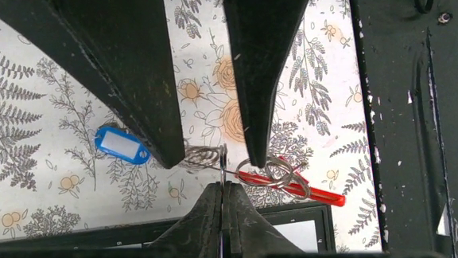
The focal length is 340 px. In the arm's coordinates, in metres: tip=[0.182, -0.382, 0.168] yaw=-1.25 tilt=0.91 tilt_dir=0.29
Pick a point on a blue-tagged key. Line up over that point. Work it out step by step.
Blue-tagged key: at (117, 143)
Where the gripper would land: (222, 175)
Offset right in the picture ~ -0.091 m
Offset up in the picture ~ 0.027 m
Picture right, in the arm's axes = (cos(yaw), sin(yaw)) = (cos(-1.25), sin(-1.25)) = (0.315, -0.949)
Picture up, in the arm's axes = (-sin(yaw), cos(yaw)) = (0.949, 0.315)
Move = offset right * picture right + offset up * picture up = -0.091 * (0.315, -0.949) + 0.027 * (0.949, 0.315) = (-0.003, 0.095) m
New position = tip + move = (0.182, -0.382) + (-0.003, 0.095) = (0.179, -0.287) m
Distance to move = sqrt((-0.003)**2 + 0.095**2) = 0.095 m
Lined up already (within 0.02 m)? 0.095 >= 0.02, so no
